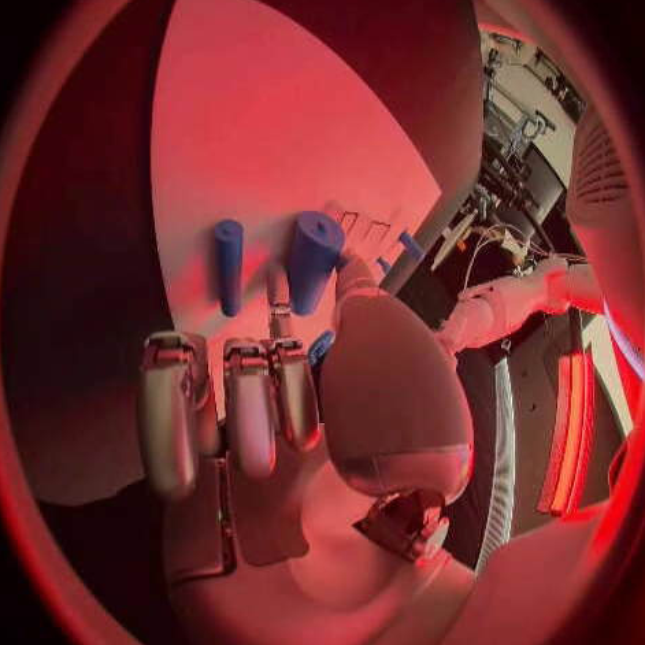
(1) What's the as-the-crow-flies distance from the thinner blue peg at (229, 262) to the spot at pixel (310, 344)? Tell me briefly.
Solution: Just about 26.3cm.
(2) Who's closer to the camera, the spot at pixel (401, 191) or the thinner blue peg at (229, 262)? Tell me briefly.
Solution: Should be the thinner blue peg at (229, 262).
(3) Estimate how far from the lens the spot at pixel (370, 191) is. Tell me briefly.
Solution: Roughly 14.2cm.
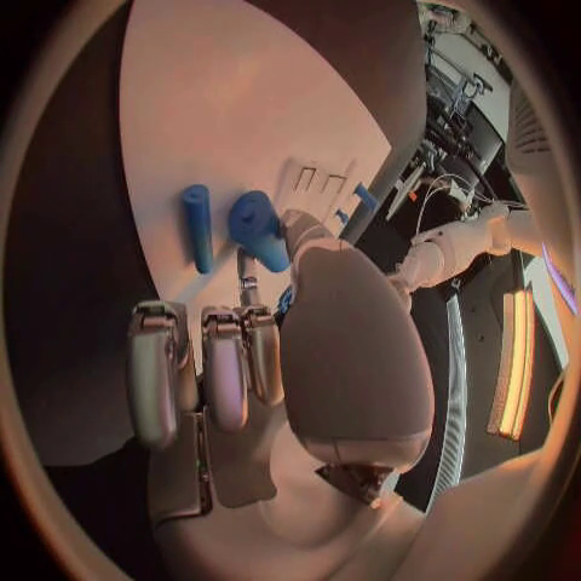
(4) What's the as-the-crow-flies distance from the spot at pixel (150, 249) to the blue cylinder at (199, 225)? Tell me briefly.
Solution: Just about 3.6cm.
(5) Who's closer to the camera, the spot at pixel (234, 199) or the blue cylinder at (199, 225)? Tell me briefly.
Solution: Should be the blue cylinder at (199, 225).
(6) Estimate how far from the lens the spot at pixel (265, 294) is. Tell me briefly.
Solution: Roughly 27.3cm.
